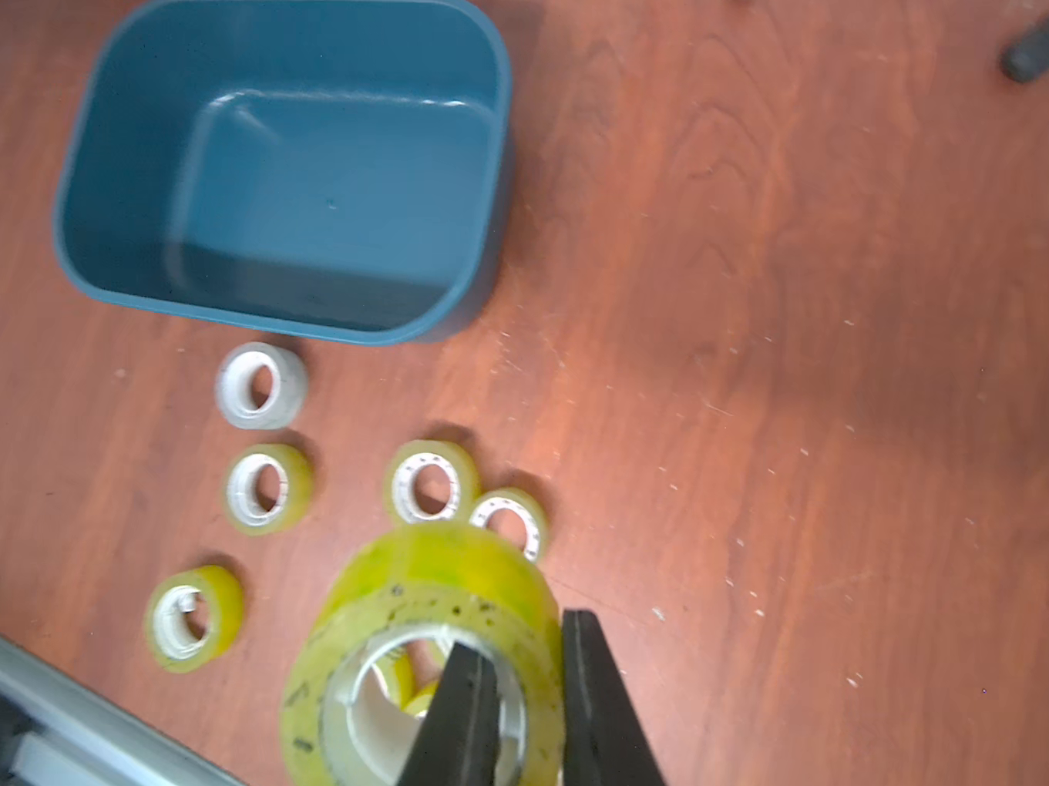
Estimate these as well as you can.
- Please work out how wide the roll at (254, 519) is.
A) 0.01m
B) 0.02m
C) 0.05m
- C
